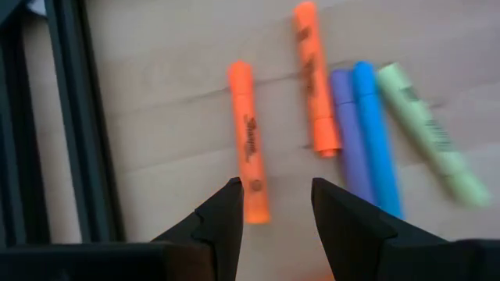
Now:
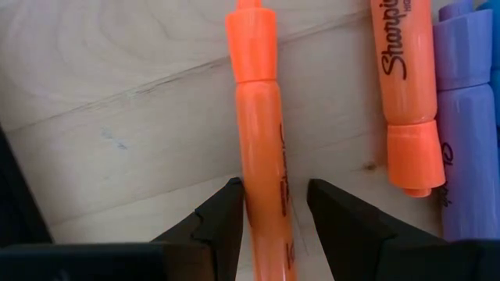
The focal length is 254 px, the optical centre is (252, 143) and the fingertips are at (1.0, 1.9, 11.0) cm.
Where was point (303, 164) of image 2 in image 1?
[269, 142]
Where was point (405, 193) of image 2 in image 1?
[321, 154]
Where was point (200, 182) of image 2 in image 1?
[211, 152]
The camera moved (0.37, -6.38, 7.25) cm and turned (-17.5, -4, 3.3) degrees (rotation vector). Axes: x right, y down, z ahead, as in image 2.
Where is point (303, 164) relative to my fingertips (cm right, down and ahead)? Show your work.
Same point in image 1: (269, 142)
Lens distortion: small
Corrected for the turn = (269, 142) rotated by (17.5, 4, -3.3) degrees = (286, 60)
Parallax in y = 60 - 164 = -104 px
Pixels from centre = 60 - 143 = -83 px
Depth = (focal length * move down - pixels from centre * move ahead) / parallax = (254 * (-6.38) - (-83) * 7.25) / (-104) = (-1620.52 - (-601.75)) / (-104) = -1018.77 / (-104) = 9.8 cm
Right of the camera = (x - centre x) * depth / focal length = (303 - 252) * 9.8 / 254 = 2.0 cm
Down from the camera = (y - centre y) * depth / focal length = (164 - 143) * 9.8 / 254 = 0.8 cm
From the fingertips = (right, down, depth) - fingertips = (2.0, 0.8, 9.8) - (1.0, 1.9, 11.0) = (1.0, -1.1, -1.2) cm
Between the fingers? maybe
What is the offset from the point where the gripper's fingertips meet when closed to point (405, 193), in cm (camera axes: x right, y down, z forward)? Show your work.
Same point in image 1: (321, 154)
Lens distortion: small
Corrected for the turn = (321, 154) rotated by (17.5, 4, -3.3) degrees = (342, 69)
Parallax in y = 69 - 193 = -124 px
Pixels from centre = 69 - 143 = -74 px
Depth = (focal length * move down - pixels from centre * move ahead) / parallax = (254 * (-6.38) - (-74) * 7.25) / (-124) = (-1620.52 - (-536.5)) / (-124) = -1084.02 / (-124) = 8.7 cm
Right of the camera = (x - centre x) * depth / focal length = (405 - 252) * 8.7 / 254 = 5.2 cm
Down from the camera = (y - centre y) * depth / focal length = (193 - 143) * 8.7 / 254 = 1.7 cm
From the fingertips = (right, down, depth) - fingertips = (5.2, 1.7, 8.7) - (1.0, 1.9, 11.0) = (4.2, -0.2, -2.3) cm
Between the fingers? maybe
